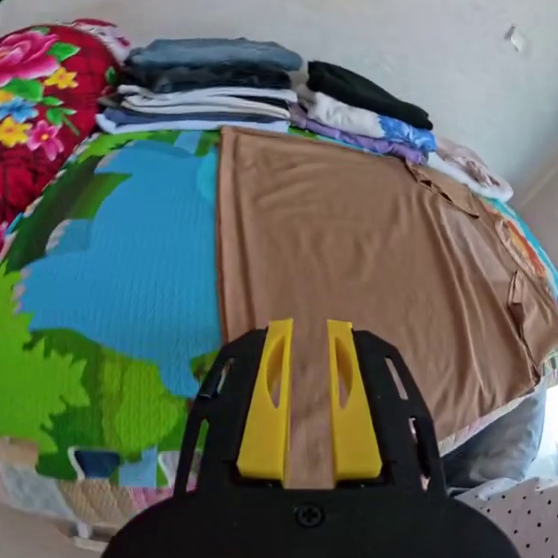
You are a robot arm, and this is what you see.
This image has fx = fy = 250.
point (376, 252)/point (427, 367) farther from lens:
point (376, 252)
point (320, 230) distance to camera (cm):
35.4
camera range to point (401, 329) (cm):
27.9
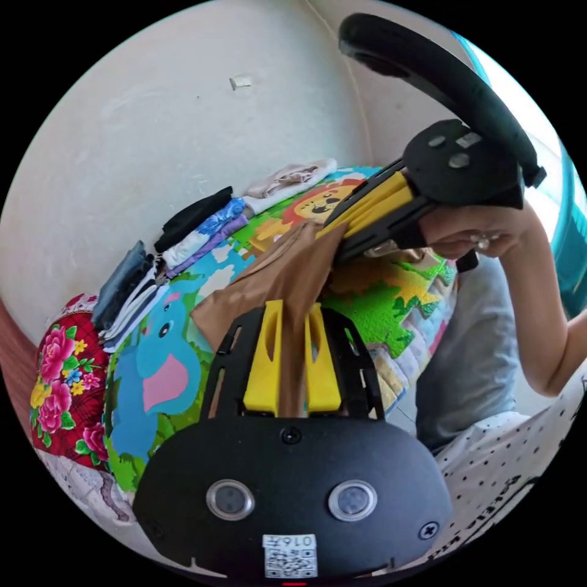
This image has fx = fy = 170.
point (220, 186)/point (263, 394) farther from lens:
point (220, 186)
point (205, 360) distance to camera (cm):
29.9
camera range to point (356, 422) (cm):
4.8
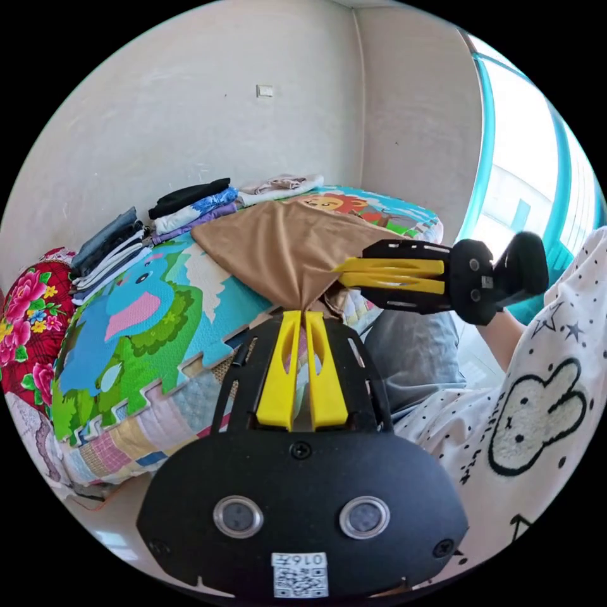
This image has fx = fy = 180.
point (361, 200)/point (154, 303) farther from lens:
point (361, 200)
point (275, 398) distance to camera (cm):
6.7
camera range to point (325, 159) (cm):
121.0
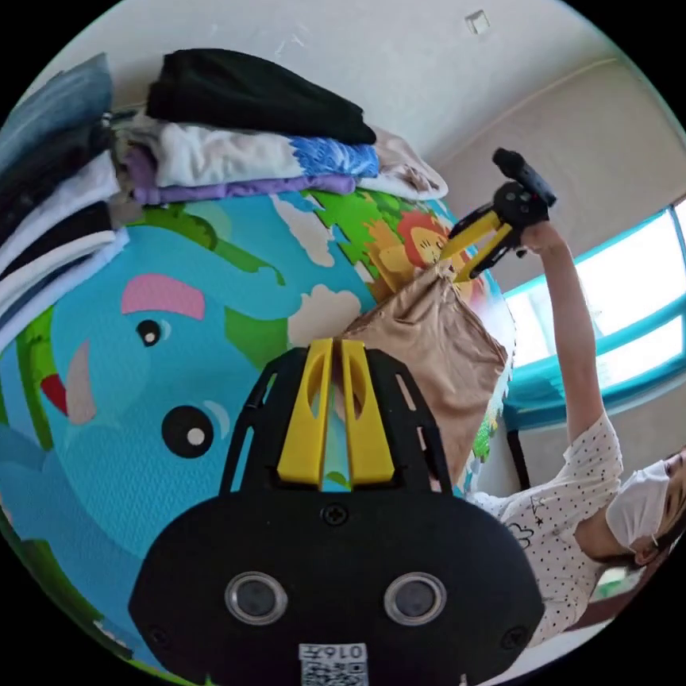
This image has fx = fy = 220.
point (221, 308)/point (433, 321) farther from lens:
point (433, 321)
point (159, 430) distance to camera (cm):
15.5
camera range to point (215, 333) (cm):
21.5
